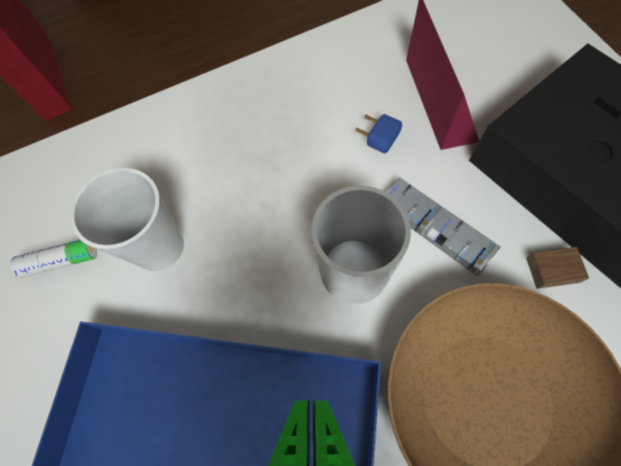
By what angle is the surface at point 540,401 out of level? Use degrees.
~0 deg

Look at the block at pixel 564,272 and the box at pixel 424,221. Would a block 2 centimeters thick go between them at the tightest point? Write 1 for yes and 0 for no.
1

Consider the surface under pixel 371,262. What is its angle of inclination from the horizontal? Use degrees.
~0 deg

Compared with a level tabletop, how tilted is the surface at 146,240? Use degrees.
~84 deg

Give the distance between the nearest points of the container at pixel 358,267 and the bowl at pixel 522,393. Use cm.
~3 centimeters

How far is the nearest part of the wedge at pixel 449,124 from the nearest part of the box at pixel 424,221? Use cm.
~6 centimeters

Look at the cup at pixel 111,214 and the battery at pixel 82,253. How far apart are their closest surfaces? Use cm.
~3 centimeters

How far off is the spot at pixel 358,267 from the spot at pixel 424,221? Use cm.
~7 centimeters

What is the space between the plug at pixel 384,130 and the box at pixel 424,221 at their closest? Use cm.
~3 centimeters

